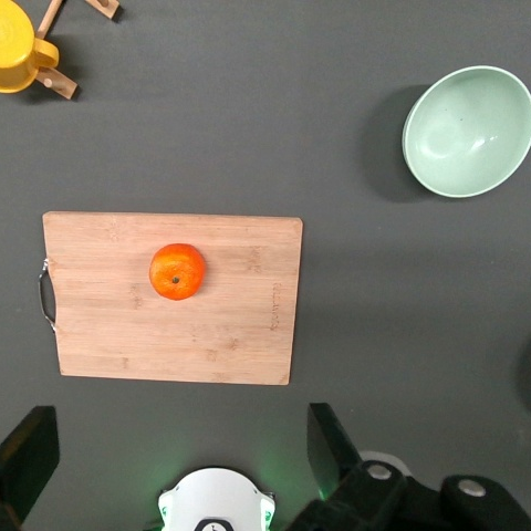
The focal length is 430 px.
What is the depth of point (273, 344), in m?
0.590
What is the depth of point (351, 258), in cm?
55.8
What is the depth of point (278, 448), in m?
0.655
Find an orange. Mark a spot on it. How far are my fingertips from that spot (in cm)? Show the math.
Where the fingertips would meet: at (184, 432), depth ≈ 16.4 cm
Orange: at (177, 271), depth ≈ 50.3 cm
Forward = object depth − fingertip depth = 50.3 − 16.4 = 33.9 cm
Right of the fingertips ≈ -2.9 cm
Down from the fingertips ≈ -6.1 cm
Distance = √(forward² + right² + down²) = √(33.9² + (-2.9)² + (-6.1)²) = 34.6 cm
